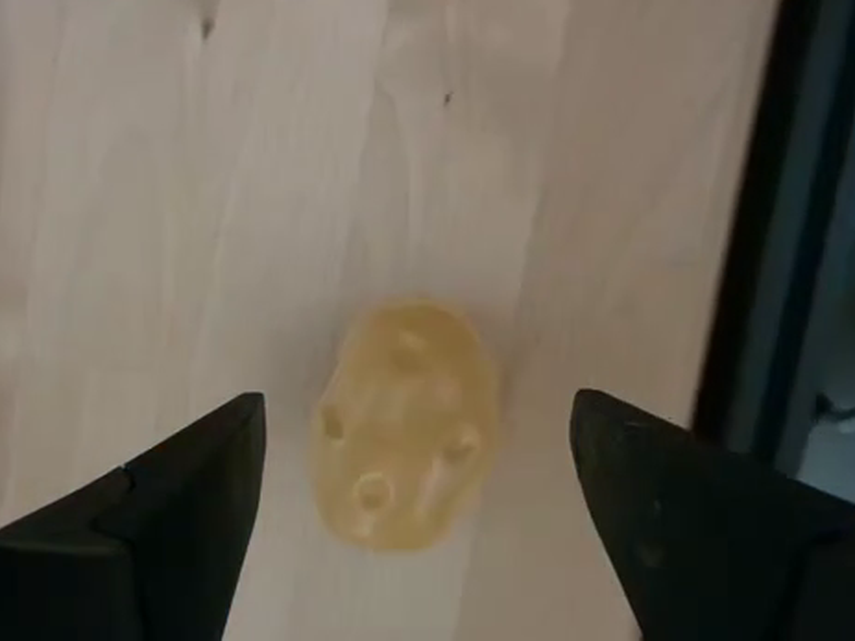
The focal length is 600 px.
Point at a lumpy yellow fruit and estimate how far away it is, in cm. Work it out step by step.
Location: (407, 412)
Endpoints: (358, 544), (454, 312)
Apparent size = sqrt((454 - 358)^2 + (544 - 312)^2) = 251 px
Real size: about 5.6 cm
Distance = focal length * real size / apparent size = 600 * 5.6 / 251 = 13.4 cm
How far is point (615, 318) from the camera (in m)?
0.150
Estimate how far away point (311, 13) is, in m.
0.155
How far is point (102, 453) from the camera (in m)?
0.168
